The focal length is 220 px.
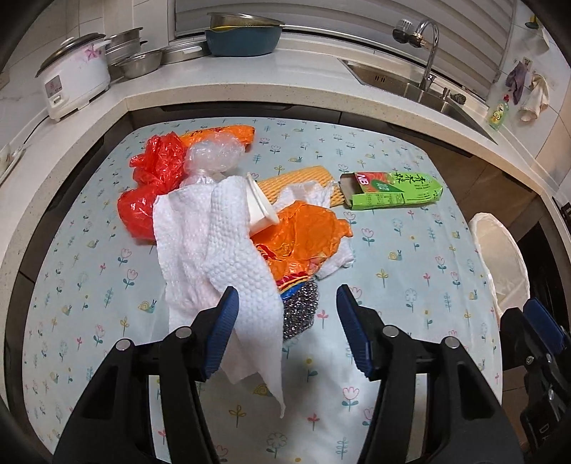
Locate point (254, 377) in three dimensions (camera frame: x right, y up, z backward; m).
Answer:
(-0.026, -0.122, -0.153)

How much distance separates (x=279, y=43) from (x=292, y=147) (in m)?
0.720

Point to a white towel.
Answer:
(221, 243)

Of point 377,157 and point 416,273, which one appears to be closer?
point 416,273

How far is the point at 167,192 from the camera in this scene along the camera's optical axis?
0.760 feet

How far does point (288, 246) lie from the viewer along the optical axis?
175 mm

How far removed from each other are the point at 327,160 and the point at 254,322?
0.274 metres

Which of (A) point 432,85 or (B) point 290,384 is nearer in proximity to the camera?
(B) point 290,384

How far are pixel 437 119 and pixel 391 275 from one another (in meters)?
0.447

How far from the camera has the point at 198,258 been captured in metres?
0.149

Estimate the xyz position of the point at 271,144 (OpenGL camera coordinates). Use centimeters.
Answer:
(-2.5, 14.3, -34.1)

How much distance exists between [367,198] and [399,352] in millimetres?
224

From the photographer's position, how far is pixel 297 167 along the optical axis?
1.013 ft

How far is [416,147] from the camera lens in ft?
1.329

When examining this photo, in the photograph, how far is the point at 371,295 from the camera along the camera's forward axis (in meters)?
0.203

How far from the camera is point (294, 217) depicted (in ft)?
0.637

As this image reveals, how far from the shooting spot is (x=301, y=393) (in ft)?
0.481

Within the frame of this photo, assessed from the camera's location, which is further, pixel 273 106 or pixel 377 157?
pixel 273 106

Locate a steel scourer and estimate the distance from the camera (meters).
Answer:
(300, 307), 0.160 meters
